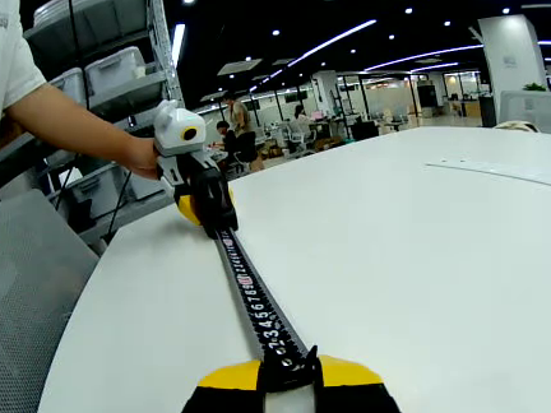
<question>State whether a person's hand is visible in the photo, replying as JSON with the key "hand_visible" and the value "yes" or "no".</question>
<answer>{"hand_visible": "yes"}</answer>
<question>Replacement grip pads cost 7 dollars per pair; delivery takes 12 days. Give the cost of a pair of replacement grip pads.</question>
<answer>7 dollars</answer>
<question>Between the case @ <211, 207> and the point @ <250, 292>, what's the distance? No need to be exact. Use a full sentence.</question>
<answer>The point @ <250, 292> lies at a distance from the case @ <211, 207> of about 18 centimeters.</answer>
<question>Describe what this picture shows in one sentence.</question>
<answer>A hand holds a white, black and yellow device over a white table, with a black strip marked with numbers stretching from it to a yellow and black gripper, in an office with people in the background.</answer>
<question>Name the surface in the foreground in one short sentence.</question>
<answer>It is a smooth white tabletop.</answer>
